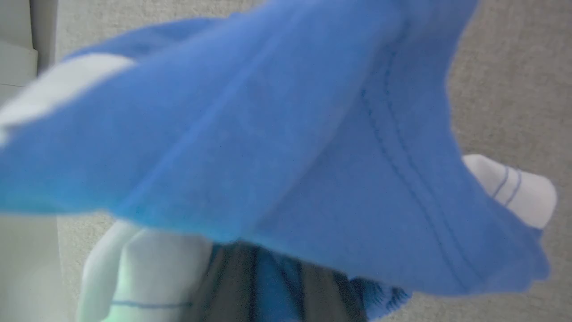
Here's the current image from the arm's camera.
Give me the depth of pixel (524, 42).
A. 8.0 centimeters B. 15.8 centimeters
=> A
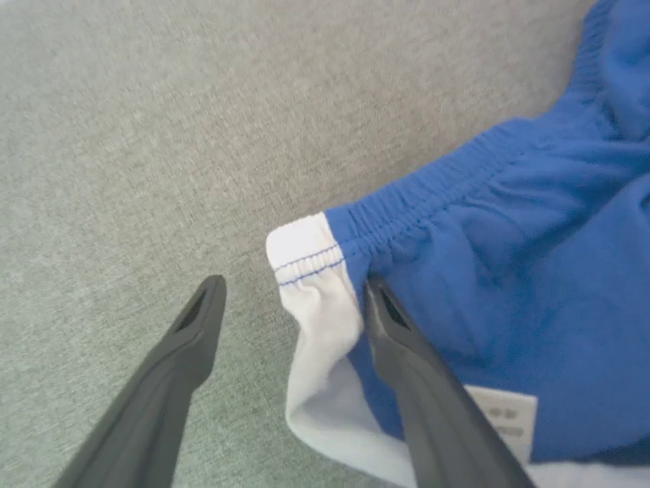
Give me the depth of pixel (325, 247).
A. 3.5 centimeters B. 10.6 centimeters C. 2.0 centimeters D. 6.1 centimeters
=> B
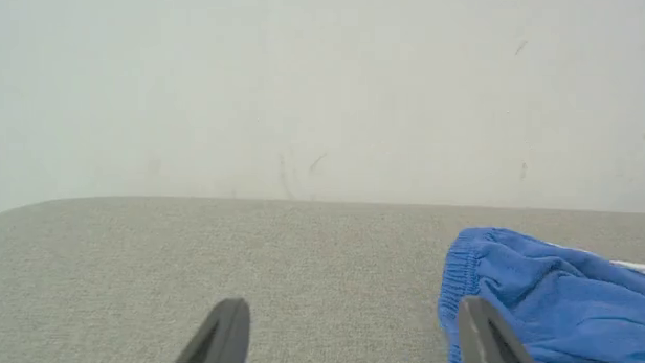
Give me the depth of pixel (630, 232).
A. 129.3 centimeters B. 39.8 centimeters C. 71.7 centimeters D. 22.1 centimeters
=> B
